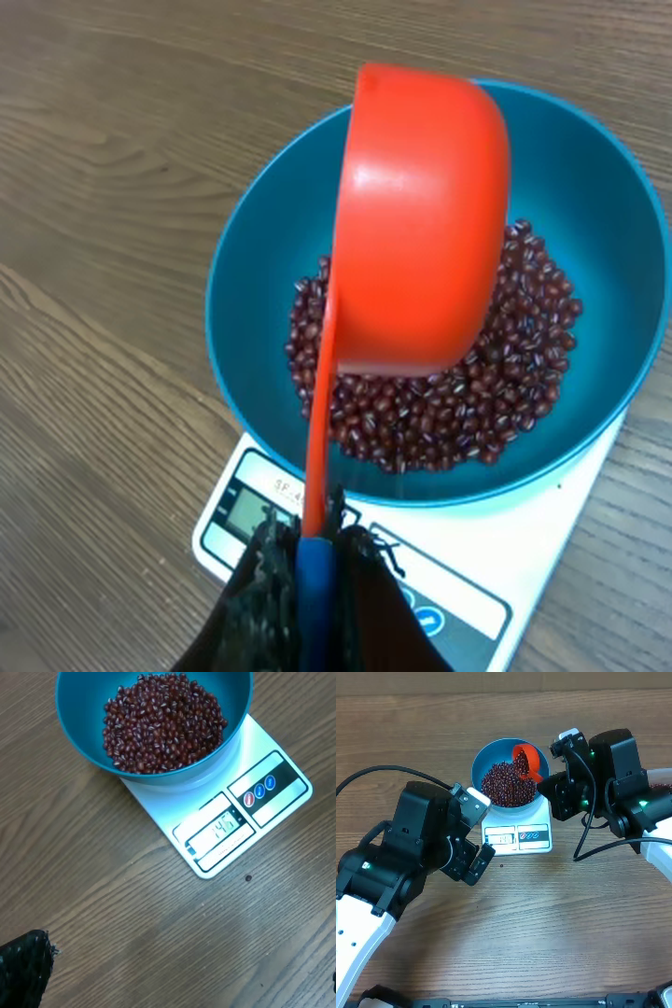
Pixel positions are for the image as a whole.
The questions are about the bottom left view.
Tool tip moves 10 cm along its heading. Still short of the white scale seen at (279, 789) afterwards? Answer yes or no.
yes
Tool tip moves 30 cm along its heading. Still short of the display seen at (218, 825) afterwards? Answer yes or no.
no
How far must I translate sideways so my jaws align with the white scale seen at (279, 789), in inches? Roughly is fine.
Should be 3 in right.
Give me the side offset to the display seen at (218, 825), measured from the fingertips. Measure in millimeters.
For the display seen at (218, 825): 18 mm right.
